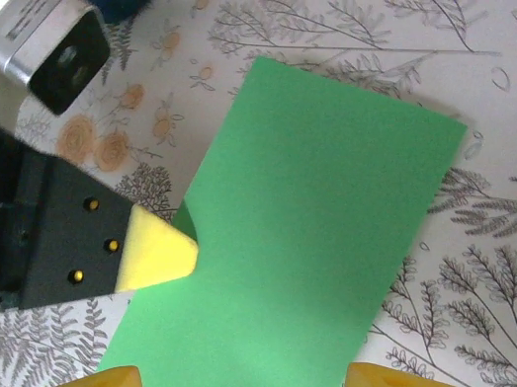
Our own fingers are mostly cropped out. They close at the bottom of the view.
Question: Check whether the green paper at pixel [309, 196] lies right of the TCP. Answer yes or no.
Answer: yes

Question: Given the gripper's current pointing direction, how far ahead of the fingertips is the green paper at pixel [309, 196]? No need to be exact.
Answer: 10 centimeters in the pointing direction.

